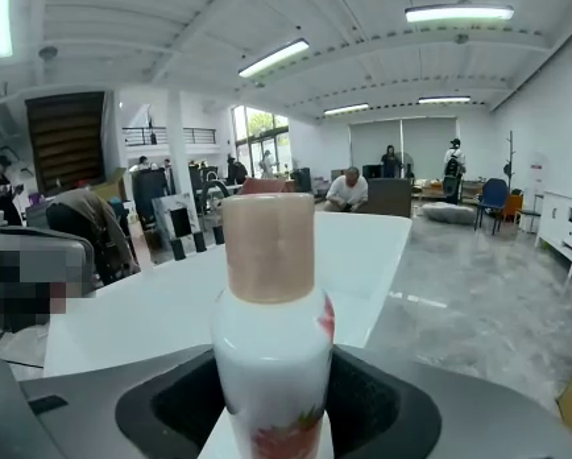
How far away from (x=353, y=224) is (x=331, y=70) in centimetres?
368.2

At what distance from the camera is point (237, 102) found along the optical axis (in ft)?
13.006

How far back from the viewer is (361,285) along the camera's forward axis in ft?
3.759

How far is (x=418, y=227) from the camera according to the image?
282.6 cm

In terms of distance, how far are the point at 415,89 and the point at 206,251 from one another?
5449mm

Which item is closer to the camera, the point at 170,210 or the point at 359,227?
the point at 359,227

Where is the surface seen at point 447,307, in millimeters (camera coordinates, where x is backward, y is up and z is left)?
(-1048, -489, -1071)

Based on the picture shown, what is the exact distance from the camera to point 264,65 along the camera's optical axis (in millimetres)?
2480

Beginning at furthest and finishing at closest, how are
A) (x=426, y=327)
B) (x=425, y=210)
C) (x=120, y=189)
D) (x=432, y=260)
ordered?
(x=425, y=210)
(x=120, y=189)
(x=432, y=260)
(x=426, y=327)

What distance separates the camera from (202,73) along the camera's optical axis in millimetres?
2826

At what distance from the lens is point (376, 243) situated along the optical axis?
3.622 feet

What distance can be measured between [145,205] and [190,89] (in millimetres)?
2190

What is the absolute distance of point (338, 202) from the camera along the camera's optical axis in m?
2.662

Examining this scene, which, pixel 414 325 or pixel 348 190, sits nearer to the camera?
pixel 414 325

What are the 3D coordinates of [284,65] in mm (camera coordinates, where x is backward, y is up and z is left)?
(-2994, 2868, 13)

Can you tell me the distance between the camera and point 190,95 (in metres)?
3.221

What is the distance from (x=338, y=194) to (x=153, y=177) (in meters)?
2.912
